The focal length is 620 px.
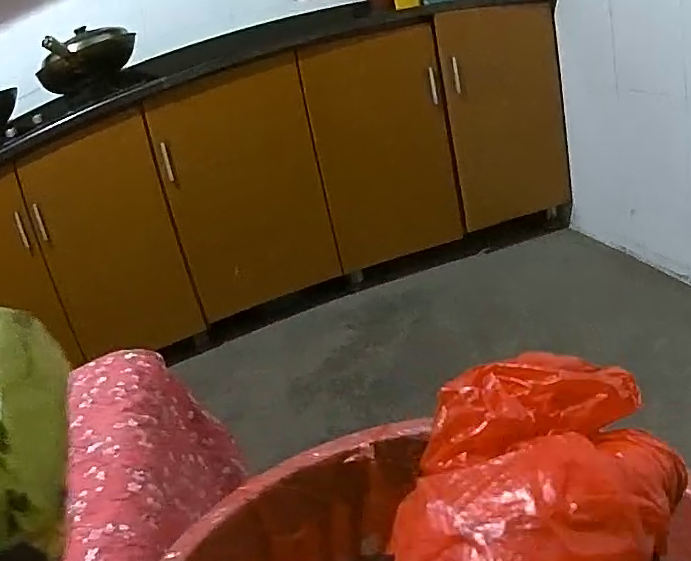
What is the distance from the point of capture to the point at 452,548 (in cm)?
9.6

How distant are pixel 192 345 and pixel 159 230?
0.37m

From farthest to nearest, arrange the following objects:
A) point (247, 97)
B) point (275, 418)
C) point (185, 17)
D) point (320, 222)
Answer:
point (185, 17) > point (320, 222) > point (247, 97) > point (275, 418)

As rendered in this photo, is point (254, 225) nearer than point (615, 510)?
No

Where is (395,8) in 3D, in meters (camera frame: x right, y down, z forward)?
(0.110, -0.924, 1.939)

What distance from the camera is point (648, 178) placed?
1.45 m

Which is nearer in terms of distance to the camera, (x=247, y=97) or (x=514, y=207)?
(x=247, y=97)

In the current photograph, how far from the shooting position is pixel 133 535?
1.020 ft

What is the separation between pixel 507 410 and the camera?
12.2 cm

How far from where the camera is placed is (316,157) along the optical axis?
166.0 cm

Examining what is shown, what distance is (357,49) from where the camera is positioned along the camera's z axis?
5.217 ft

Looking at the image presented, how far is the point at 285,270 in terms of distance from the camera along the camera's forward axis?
5.731 ft

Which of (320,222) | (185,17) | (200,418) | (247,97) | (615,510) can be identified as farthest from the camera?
(185,17)

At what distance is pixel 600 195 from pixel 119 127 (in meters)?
1.35

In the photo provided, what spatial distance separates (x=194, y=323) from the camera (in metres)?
1.73

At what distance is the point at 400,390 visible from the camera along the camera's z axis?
1.29 m

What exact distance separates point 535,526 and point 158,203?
1622 mm

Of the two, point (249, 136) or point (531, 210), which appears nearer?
point (249, 136)

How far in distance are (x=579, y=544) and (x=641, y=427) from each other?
102.0 cm

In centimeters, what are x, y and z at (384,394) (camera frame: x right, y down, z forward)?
(8.2, 24.1, 128.7)

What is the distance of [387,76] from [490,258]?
0.63 meters

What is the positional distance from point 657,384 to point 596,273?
0.56m

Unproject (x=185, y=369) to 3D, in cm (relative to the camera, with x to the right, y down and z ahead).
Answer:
(-45.9, 22.8, 169.4)
